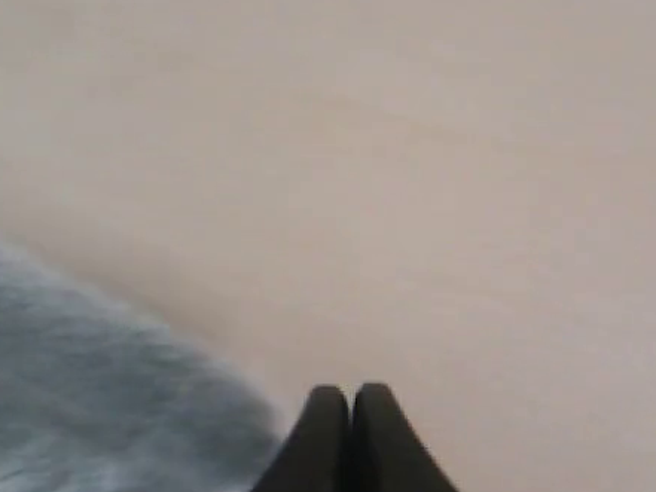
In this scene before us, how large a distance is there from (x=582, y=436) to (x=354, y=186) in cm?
6.4

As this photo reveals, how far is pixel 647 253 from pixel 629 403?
1.14 inches

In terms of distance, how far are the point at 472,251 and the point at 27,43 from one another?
3.13 inches

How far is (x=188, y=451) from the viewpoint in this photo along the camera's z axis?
128 mm

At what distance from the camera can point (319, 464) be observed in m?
0.090

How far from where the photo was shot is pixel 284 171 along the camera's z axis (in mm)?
123

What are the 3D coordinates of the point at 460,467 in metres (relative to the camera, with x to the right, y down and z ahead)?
(0.024, 0.041, 0.134)

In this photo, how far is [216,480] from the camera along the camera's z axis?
0.421 ft

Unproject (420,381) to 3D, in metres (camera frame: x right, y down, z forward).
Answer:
(0.017, 0.024, 0.131)

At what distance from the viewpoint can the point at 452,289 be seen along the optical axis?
129mm

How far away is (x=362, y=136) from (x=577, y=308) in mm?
51

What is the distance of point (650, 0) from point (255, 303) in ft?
0.290

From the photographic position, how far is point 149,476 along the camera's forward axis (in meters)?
0.128

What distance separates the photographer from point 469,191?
0.420 ft

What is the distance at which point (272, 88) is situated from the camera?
12.2 cm

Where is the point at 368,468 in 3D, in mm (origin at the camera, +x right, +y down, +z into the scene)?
(5, 28, 90)

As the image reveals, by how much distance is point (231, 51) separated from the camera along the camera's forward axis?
0.395 feet

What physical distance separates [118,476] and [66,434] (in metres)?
0.011
